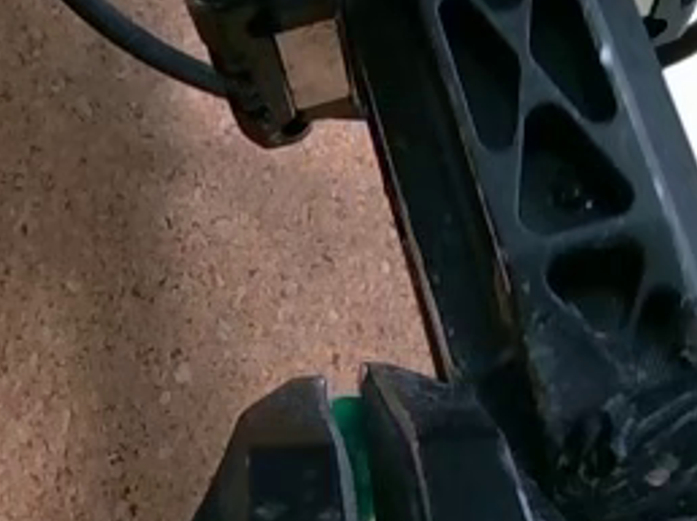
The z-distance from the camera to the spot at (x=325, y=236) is 24.5 cm.
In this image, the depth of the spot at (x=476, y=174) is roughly 10.2 cm.
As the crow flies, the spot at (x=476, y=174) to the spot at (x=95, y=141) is 11.9 cm.
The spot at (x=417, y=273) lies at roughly 10.3 cm from the camera.
